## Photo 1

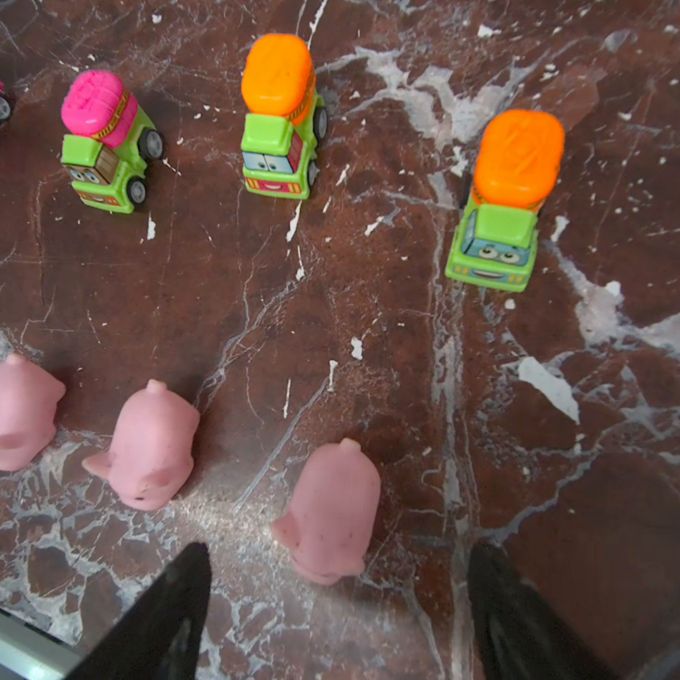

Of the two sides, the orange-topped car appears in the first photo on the right.
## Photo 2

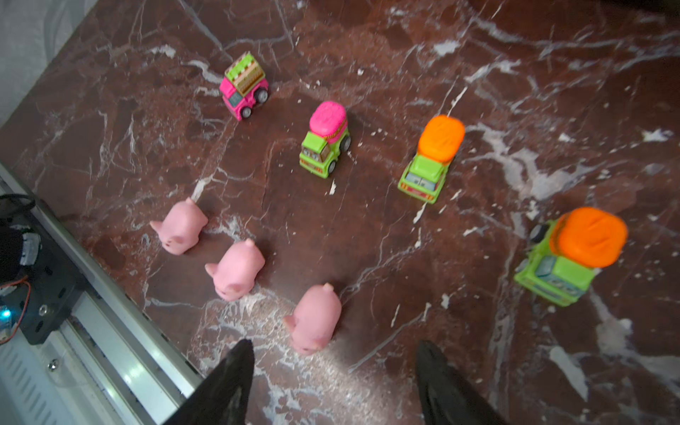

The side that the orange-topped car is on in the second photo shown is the right.
